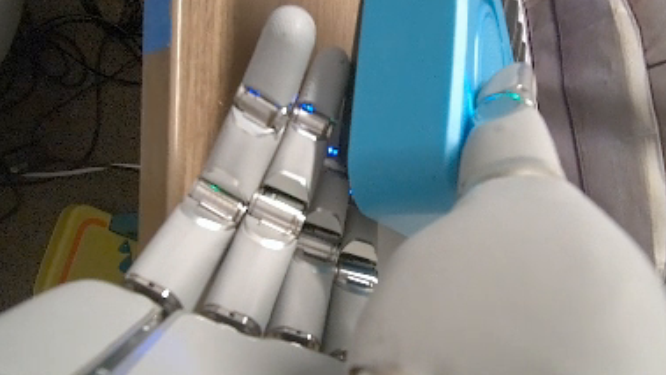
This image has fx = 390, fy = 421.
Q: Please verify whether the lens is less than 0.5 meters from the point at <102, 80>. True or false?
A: False.
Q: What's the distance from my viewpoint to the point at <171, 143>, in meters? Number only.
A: 0.172
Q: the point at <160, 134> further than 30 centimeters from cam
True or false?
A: False.
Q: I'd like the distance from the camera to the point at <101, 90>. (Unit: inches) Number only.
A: 39.9
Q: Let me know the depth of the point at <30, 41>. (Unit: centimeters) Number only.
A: 93.0
